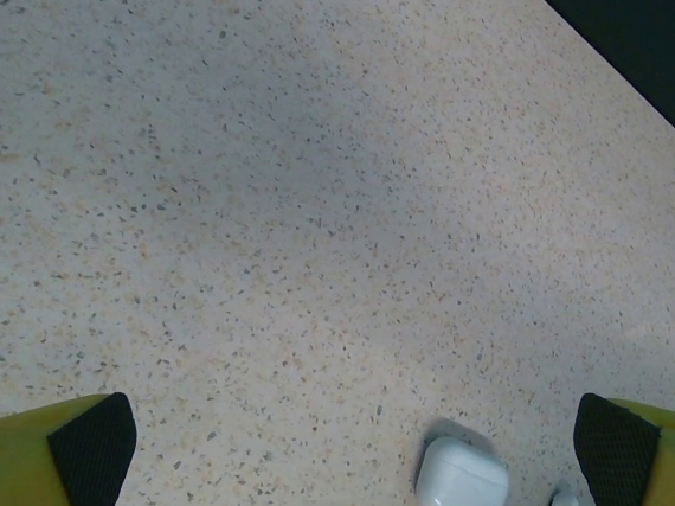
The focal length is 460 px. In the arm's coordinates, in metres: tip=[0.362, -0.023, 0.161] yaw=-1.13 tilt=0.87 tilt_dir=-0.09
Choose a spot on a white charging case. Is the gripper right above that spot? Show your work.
White charging case: at (462, 482)
Going straight down, the gripper lands at: (193, 388)
Gap right in the image ~ 0.147 m
Gap up in the image ~ -0.052 m
Image right, in the arm's axes = (cos(yaw), sin(yaw)) = (cos(-1.13), sin(-1.13)) = (0.427, -0.904)
Image up, in the arm's axes = (-sin(yaw), cos(yaw)) = (0.904, 0.427)
Move = gap right * image right + gap up * image up = 0.147 * (0.427, -0.904) + (-0.052) * (0.904, 0.427) = (0.016, -0.155) m
Target = tip + move = (0.362, -0.023) + (0.016, -0.155) = (0.378, -0.178) m
Length of the move = sqrt(0.016**2 + (-0.155)**2) = 0.156 m
Lined up (within 0.02 m)? 0.156 >= 0.02, so no
